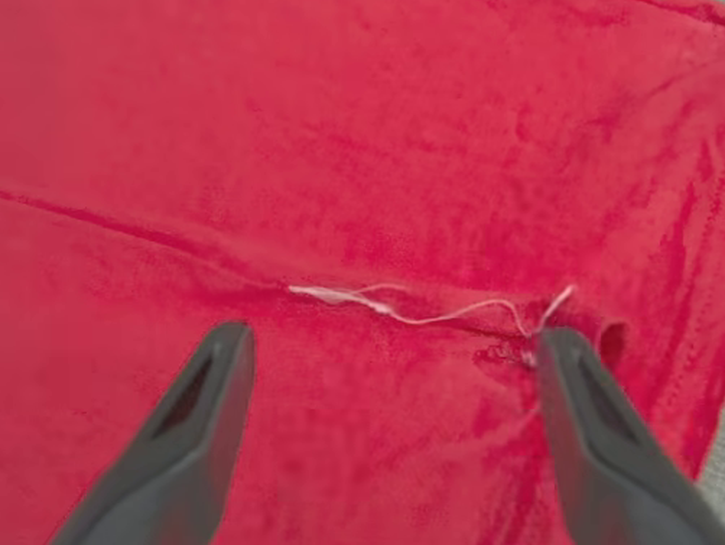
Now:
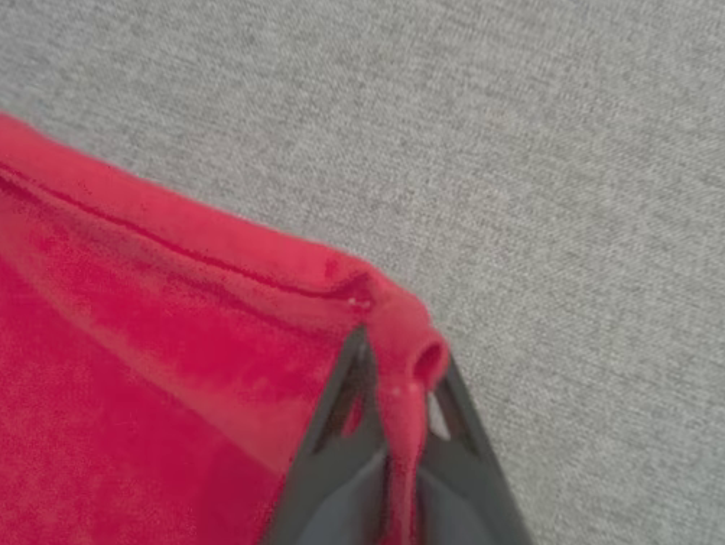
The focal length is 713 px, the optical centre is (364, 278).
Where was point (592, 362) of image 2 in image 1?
out of view
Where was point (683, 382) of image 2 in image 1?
out of view
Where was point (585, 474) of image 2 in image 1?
out of view
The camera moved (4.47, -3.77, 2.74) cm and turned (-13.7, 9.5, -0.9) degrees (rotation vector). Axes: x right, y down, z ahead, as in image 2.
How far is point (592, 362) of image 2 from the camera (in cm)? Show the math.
Same point in image 1: out of view, so can't triangulate
Depth ≈ 14.6 cm
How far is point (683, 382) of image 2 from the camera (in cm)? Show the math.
Same point in image 1: out of view, so can't triangulate
Depth ≈ 14.6 cm
